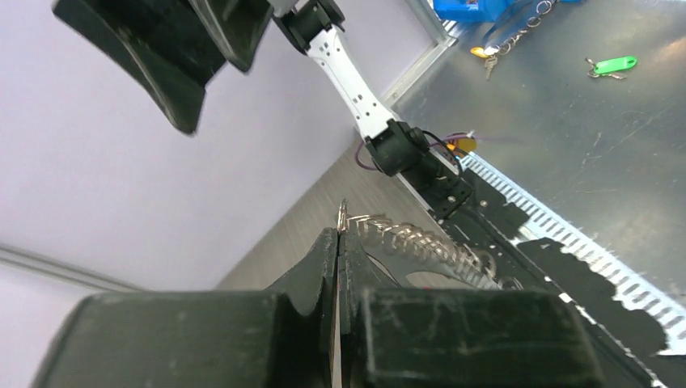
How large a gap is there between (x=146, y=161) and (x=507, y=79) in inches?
30.06

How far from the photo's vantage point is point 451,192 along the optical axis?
590mm

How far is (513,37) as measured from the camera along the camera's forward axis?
673mm

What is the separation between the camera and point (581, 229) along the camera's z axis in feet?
1.440

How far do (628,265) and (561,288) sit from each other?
7.3 cm

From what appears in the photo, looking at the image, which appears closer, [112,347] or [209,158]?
[112,347]

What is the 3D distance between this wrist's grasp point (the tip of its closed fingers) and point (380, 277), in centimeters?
5.9

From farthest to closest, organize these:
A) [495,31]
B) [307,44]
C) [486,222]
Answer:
[495,31]
[307,44]
[486,222]

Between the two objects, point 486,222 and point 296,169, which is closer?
point 486,222

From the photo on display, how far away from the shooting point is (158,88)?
219mm

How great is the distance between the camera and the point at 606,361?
36.4 centimetres

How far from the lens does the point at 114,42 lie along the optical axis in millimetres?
226

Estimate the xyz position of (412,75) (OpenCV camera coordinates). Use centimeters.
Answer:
(16.8, -28.8, 83.2)

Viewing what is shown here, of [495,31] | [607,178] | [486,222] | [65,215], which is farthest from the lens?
[65,215]

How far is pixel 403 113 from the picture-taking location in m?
0.798

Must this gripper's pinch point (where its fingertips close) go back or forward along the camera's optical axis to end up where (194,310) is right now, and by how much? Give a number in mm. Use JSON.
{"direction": "back", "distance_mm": 116}

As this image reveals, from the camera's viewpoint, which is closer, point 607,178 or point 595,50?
point 607,178

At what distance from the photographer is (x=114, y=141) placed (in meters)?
0.727

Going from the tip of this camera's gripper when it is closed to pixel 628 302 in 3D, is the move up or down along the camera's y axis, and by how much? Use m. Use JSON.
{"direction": "down", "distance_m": 0.097}

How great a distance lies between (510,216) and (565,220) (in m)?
0.070

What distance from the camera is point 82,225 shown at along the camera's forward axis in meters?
0.805

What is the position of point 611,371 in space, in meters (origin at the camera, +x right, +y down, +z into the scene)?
(0.278, 0.181, 0.358)

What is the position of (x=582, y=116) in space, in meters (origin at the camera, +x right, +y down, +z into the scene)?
(0.351, -0.117, 0.507)

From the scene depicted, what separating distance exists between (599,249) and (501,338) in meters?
0.486

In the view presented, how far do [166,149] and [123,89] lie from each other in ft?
0.474

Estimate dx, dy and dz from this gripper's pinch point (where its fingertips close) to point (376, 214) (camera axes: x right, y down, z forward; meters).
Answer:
(0.070, 0.019, 0.548)

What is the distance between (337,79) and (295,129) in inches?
12.08
